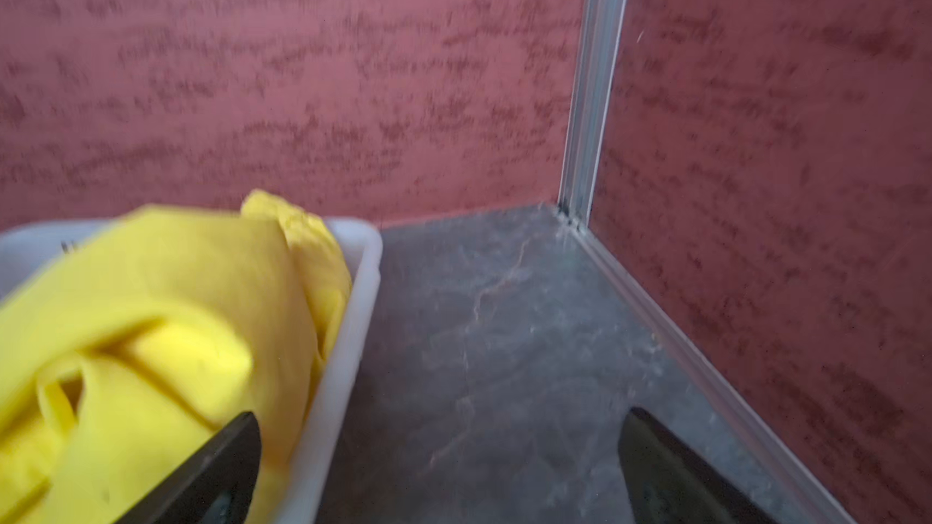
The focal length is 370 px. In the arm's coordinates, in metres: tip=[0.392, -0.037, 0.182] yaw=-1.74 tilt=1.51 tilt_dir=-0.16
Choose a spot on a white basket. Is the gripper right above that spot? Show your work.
White basket: at (9, 265)
Spot straight below the gripper: below the picture
Offset right in the picture ≈ -0.367 m
Offset up in the picture ≈ 0.202 m
Picture right, in the arm's axes = (cos(yaw), sin(yaw)) = (cos(-1.74), sin(-1.74)) = (-0.168, -0.986)
Picture up, in the arm's axes = (-sin(yaw), cos(yaw)) = (0.986, -0.168)
Move = offset right × picture right + offset up × picture up = -0.367 × (-0.168, -0.986) + 0.202 × (0.986, -0.168) = (0.261, 0.328) m
Goal = tip + move = (0.392, -0.037) + (0.261, 0.328) = (0.653, 0.291) m
Distance to move = √(0.261² + 0.328²) = 0.419 m
Lined up (within 0.02 m)? 0.419 ≥ 0.02, so no
